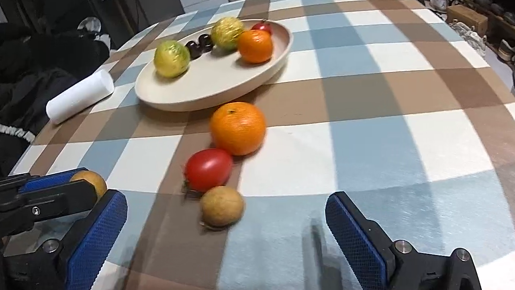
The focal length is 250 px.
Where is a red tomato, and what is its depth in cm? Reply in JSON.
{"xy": [208, 168], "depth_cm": 15.6}
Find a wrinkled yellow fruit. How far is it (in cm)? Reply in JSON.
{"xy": [221, 203], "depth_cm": 13.4}
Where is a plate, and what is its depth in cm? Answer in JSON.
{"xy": [217, 78], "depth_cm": 28.2}
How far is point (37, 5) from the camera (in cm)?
175.6
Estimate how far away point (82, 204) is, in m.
0.125
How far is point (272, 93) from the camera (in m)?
0.233
